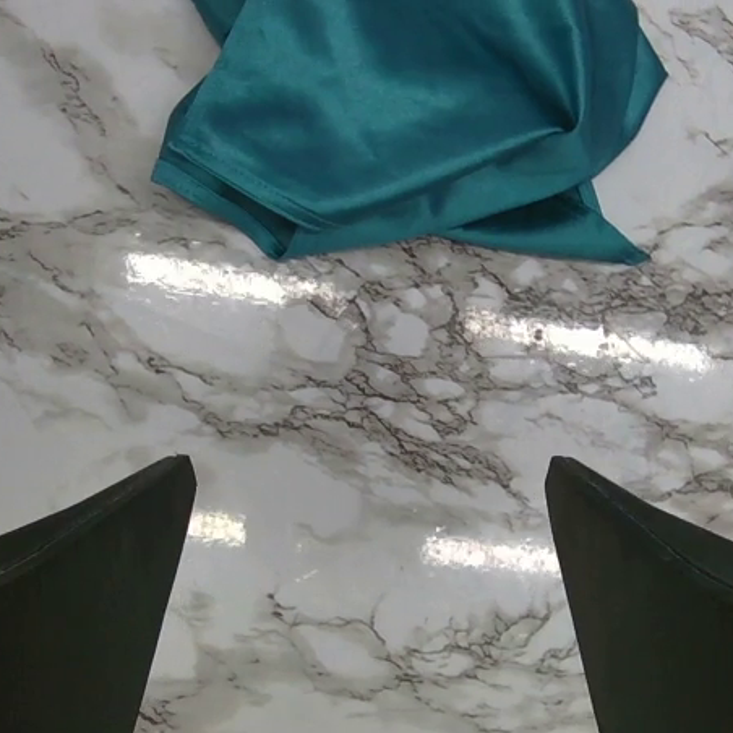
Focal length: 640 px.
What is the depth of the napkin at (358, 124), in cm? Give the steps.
Physical size ≈ 21.6 cm
Endpoints: (170, 122), (640, 129)
Size in pixels = √((640 - 170)² + (129 - 122)²) = 470 px
Depth = focal length · physical size / size in pixels = 640 · 21.6 / 470 = 29.4 cm
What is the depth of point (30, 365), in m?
0.287
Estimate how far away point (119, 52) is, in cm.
27.9
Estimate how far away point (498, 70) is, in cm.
27.2
